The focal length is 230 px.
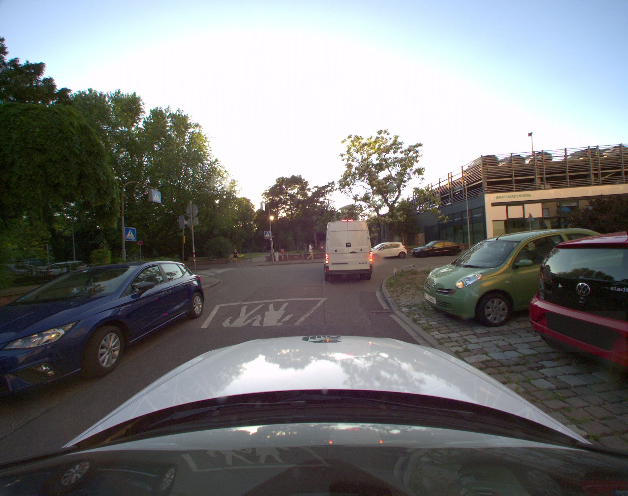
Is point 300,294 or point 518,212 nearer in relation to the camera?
point 300,294

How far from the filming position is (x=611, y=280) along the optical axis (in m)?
2.17

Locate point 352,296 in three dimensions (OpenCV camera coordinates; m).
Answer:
(1.05, 1.52, 7.32)

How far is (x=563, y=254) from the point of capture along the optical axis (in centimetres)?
281

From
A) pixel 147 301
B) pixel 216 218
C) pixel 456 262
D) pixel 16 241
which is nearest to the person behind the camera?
pixel 147 301

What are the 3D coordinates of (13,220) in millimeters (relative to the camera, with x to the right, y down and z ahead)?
(-10242, -883, 7894)

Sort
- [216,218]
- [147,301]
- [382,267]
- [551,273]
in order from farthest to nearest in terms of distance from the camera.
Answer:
1. [216,218]
2. [382,267]
3. [147,301]
4. [551,273]

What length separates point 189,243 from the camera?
28.5 m

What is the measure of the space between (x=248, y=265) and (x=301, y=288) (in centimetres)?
1692

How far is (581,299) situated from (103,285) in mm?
6945

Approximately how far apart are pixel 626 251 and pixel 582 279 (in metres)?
0.40

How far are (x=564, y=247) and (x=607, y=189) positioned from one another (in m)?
33.9

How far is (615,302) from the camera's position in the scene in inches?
85.8

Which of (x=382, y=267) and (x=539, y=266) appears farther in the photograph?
(x=382, y=267)

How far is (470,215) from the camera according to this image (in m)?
26.8

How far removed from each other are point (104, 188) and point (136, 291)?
5293 millimetres

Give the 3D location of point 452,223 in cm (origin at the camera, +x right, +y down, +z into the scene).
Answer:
(1732, -298, 3040)

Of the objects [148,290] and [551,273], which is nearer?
[551,273]

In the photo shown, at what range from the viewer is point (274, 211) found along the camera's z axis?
4325 centimetres

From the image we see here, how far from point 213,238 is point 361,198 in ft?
61.9

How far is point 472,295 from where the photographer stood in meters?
4.12

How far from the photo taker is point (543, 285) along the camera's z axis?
114 inches

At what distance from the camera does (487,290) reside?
167 inches
